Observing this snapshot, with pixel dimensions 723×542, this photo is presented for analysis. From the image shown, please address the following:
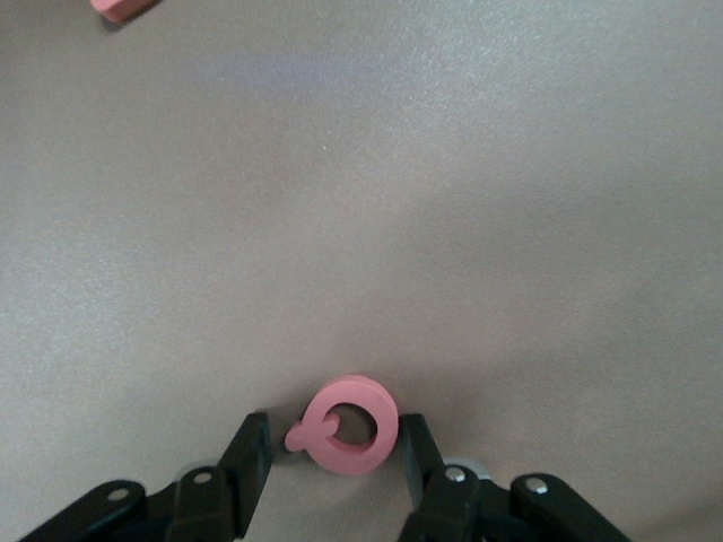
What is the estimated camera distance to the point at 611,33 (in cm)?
14.1

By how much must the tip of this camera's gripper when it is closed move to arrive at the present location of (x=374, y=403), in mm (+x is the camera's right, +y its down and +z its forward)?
(14, -16, -18)

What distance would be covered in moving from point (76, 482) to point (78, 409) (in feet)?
0.093

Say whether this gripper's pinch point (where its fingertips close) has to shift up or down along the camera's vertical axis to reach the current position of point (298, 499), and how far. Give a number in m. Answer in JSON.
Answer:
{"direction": "down", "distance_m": 0.023}

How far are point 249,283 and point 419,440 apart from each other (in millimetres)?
77

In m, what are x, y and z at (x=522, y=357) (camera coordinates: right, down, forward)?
(0.055, 0.029, 0.150)

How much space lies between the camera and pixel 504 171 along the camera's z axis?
14.6cm

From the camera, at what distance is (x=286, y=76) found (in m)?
0.147

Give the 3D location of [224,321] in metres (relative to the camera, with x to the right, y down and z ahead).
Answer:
(-0.050, 0.017, 0.155)

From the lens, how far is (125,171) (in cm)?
15.2

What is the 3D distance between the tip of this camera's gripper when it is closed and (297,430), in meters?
0.020

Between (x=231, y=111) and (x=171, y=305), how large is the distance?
2.80 inches

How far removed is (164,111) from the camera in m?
0.150

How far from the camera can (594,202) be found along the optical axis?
0.476 ft

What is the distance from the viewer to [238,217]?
152mm

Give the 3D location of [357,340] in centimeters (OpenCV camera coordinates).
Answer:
(-0.2, 2.4, 15.3)

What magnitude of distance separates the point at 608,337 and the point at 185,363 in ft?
0.486

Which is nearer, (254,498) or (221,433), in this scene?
(254,498)

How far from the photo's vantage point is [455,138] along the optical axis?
14.6 centimetres

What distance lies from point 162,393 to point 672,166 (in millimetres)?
193

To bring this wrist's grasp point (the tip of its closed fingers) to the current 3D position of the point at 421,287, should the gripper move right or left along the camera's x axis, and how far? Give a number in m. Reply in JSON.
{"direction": "right", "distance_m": 0.031}

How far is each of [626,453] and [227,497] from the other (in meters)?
0.133

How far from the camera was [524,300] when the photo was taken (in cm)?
14.9
